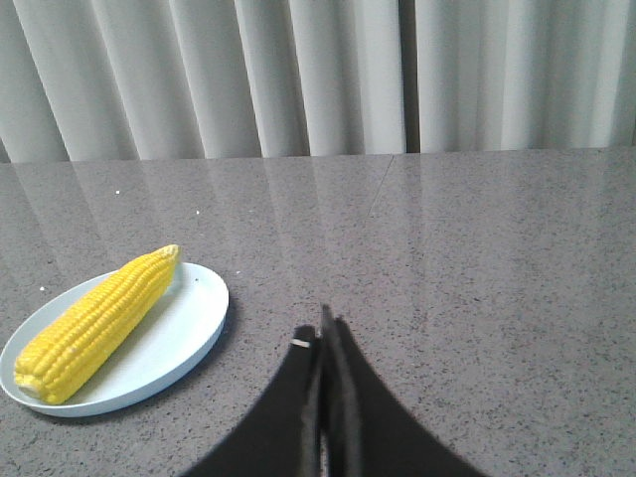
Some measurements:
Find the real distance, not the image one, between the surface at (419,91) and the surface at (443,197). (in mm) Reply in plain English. The segment joining the surface at (419,91) and the surface at (443,197) has a length of 212 mm.
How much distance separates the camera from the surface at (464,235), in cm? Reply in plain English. The z-distance from the camera to the surface at (464,235) is 50.7 cm.
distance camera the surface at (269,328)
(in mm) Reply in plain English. In this image, the depth of the surface at (269,328) is roughly 414 mm.
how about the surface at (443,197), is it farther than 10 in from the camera Yes.
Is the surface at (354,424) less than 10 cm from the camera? Yes.
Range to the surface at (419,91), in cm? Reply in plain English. The camera sees the surface at (419,91) at a depth of 72.9 cm.
